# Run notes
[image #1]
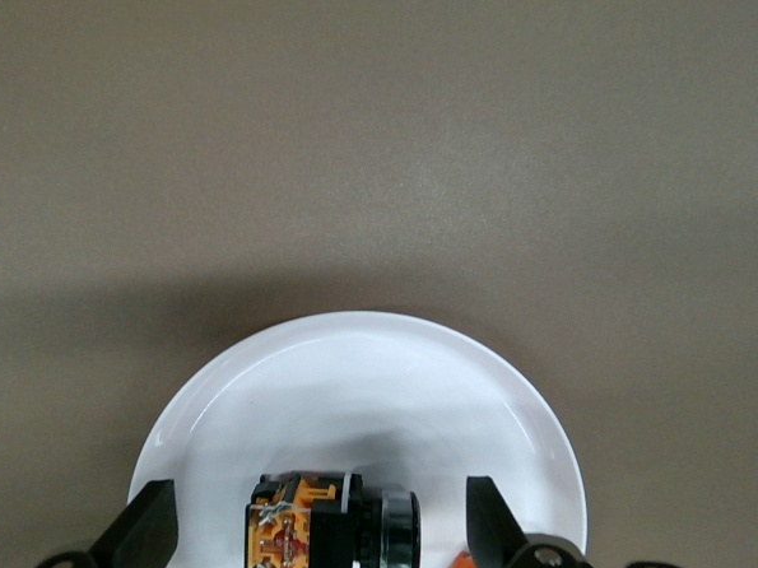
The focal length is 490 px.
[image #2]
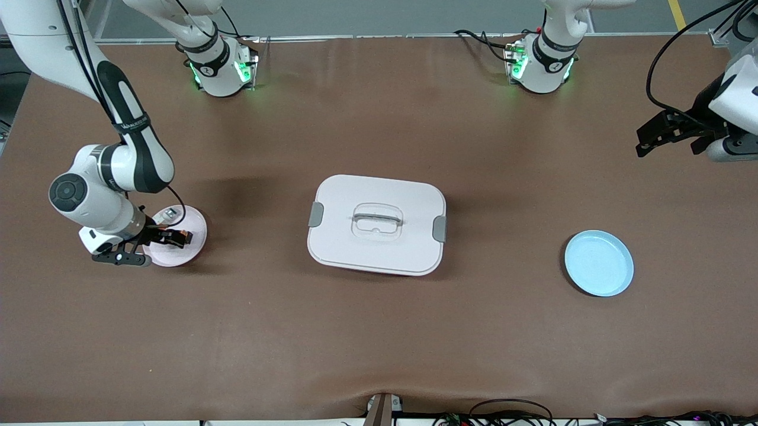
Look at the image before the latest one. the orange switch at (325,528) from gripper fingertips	3.1 centimetres.
